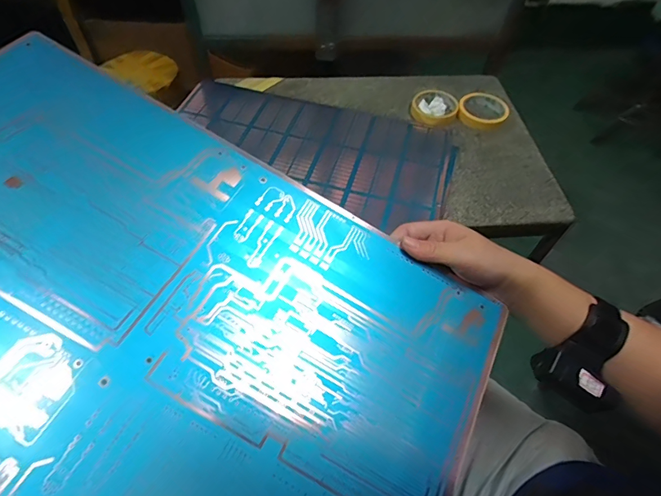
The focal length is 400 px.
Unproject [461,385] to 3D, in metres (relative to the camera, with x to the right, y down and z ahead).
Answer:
(0.107, 0.113, 0.331)

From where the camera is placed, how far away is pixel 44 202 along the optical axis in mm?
313

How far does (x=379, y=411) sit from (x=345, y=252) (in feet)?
0.431

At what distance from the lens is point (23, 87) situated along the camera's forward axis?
0.347 meters

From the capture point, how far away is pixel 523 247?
2.327ft

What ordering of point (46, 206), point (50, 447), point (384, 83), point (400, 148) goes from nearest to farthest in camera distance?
point (50, 447) < point (46, 206) < point (400, 148) < point (384, 83)

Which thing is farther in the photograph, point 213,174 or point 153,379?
point 213,174

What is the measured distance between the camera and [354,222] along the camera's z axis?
1.213ft

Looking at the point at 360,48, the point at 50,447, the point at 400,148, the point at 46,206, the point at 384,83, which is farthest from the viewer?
the point at 360,48

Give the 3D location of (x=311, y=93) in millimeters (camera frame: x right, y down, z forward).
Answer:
(-37, -302, 792)

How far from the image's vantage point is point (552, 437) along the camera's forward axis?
0.475m

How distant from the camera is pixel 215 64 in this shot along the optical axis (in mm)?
1128

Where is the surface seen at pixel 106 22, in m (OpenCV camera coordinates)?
(-0.675, -0.679, 1.215)

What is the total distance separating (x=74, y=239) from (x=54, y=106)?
0.415 ft

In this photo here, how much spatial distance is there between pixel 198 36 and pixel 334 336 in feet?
2.314

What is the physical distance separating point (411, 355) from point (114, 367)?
0.728ft

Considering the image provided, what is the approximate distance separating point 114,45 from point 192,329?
4.334ft

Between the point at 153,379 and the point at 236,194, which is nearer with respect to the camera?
the point at 153,379

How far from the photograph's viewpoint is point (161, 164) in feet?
1.135

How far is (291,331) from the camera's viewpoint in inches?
12.42

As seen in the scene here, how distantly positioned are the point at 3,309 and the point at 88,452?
11.5cm

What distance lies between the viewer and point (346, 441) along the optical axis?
29.2 centimetres

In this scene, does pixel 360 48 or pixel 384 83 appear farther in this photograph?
pixel 360 48
